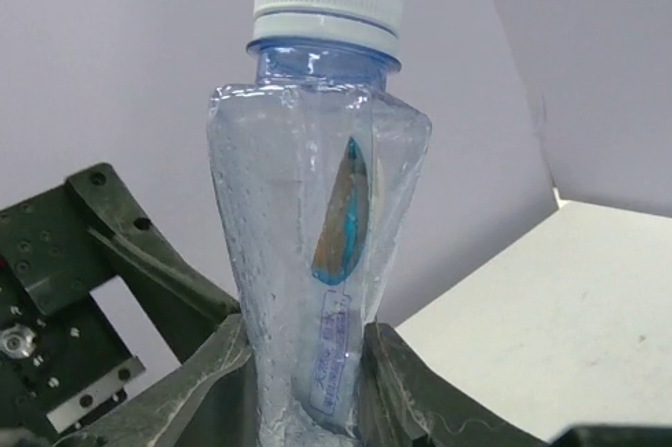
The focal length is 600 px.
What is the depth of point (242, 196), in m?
0.114
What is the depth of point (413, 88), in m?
0.864
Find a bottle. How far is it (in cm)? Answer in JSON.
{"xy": [316, 137], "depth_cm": 10.9}
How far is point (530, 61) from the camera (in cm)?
90.1
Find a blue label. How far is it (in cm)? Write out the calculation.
Location: (336, 300)
Opposite edges: (323, 411), (339, 291)
Size in pixels = √((339 − 323)² + (411 − 291)²) = 121 px
Real size ≈ 2.5 cm
Distance from the camera = focal length × real size ÷ size in pixels = 600 × 2.5 ÷ 121 = 12.4 cm
